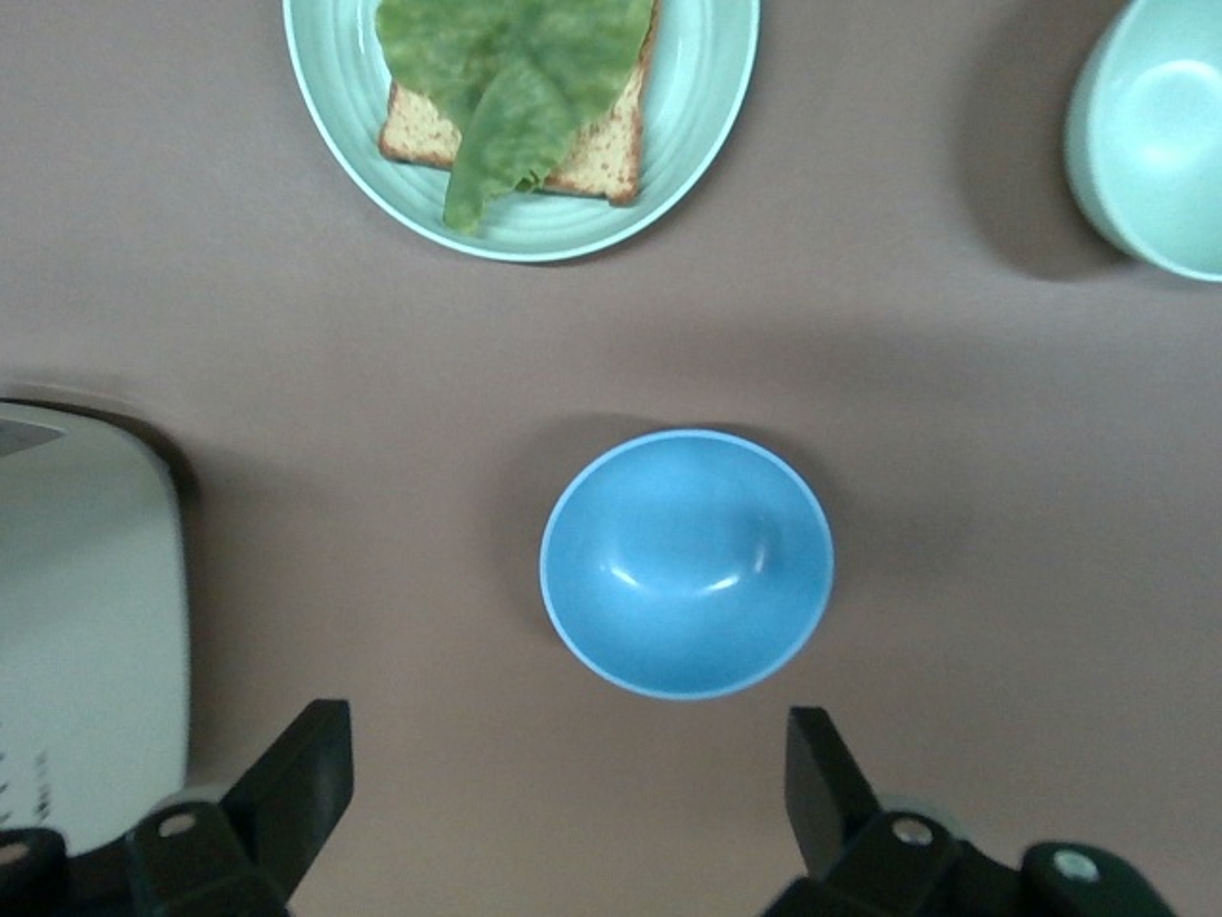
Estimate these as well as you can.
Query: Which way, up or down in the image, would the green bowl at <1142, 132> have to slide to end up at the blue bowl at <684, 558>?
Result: down
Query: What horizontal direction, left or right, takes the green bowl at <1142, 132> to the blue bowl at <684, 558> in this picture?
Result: left
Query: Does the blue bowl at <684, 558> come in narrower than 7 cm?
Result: no
